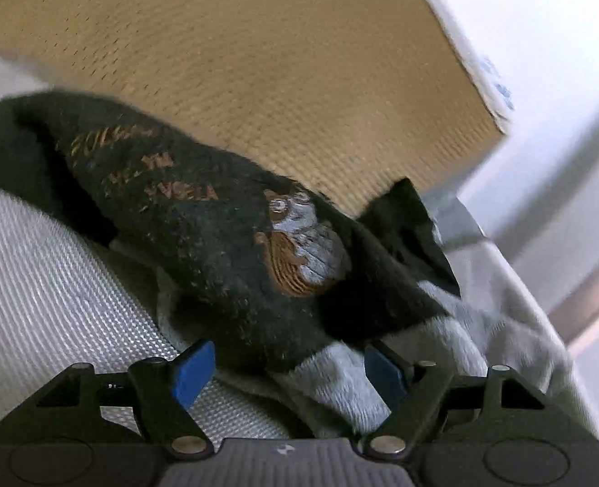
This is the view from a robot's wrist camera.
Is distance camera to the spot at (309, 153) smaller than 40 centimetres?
No.

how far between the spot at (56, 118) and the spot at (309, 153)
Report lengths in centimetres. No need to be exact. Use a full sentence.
The spot at (309, 153) lies at a distance from the spot at (56, 118) of about 38 centimetres.

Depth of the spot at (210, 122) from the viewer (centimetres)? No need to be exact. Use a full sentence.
From the lens, the spot at (210, 122) is about 43 centimetres away.

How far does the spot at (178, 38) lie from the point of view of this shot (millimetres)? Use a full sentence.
The spot at (178, 38) has a depth from the camera of 359 millimetres.

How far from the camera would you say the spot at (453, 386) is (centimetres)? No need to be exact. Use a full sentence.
Looking through the camera, the spot at (453, 386) is about 8 centimetres away.

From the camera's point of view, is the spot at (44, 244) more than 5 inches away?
Yes.

